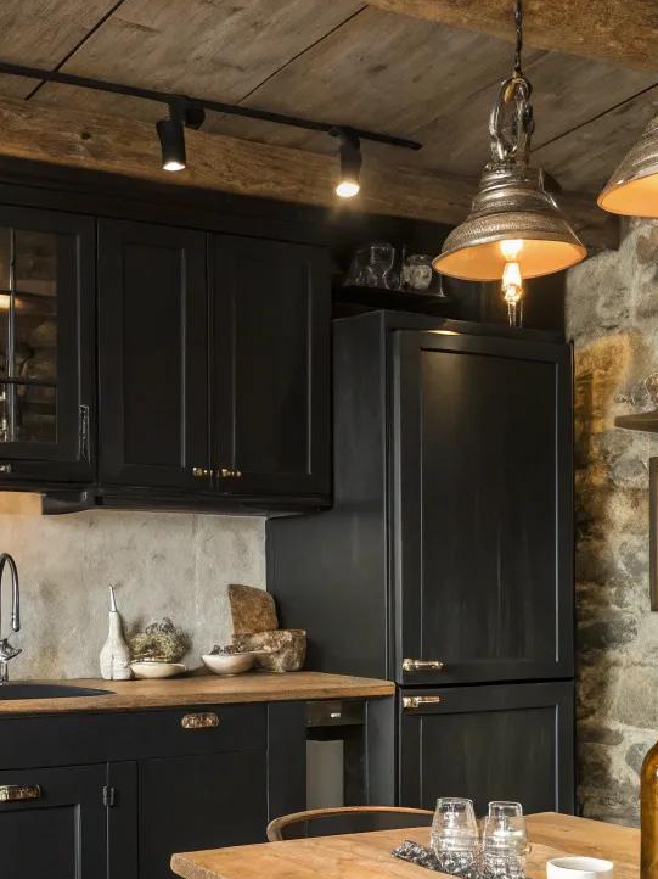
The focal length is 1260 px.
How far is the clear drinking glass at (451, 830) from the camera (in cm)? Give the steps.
Edge pixels: (454, 797), (454, 872)
Actual span ≈ 13.2 cm
Apparent span = 872 - 797 = 75 px
Distance from the camera = focal length * actual span / apparent span = 1260 * 13.2 / 75 = 221.8 cm
